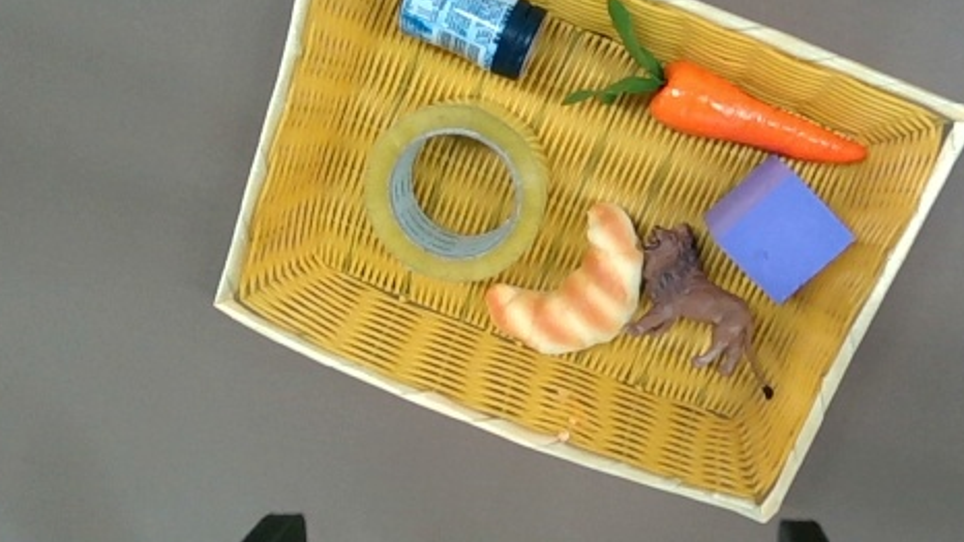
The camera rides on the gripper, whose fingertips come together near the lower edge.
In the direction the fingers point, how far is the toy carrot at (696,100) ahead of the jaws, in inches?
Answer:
13.1 in
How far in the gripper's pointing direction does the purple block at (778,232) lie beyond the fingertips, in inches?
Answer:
12.4 in
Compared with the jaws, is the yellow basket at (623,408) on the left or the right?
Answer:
right
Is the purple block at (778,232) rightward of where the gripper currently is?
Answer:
yes
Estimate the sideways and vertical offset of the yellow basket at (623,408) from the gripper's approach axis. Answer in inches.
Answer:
1.1 in to the right, 3.7 in down
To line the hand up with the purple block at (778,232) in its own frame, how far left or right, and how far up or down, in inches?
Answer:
4.6 in to the right, 1.3 in up
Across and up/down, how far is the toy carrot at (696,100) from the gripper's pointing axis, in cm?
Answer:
7.0 cm to the right, 11.0 cm up
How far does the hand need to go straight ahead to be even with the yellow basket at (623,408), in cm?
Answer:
37.5 cm
